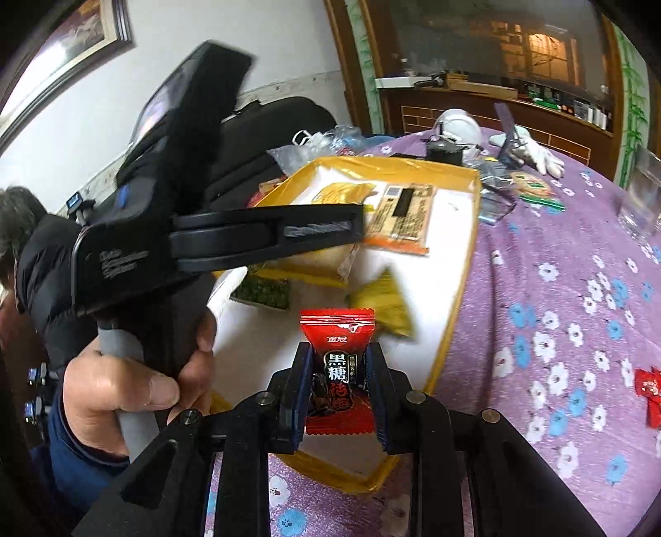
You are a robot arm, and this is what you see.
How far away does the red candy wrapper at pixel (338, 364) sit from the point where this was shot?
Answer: Approx. 111 millimeters
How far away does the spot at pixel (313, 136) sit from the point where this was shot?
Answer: Approx. 1099 millimeters
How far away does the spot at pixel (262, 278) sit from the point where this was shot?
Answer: Approx. 216 millimeters
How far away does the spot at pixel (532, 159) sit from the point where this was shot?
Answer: Approx. 312 millimeters
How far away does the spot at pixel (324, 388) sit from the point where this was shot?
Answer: Approx. 109 millimeters
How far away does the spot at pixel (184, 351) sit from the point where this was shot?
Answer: Approx. 102 millimeters
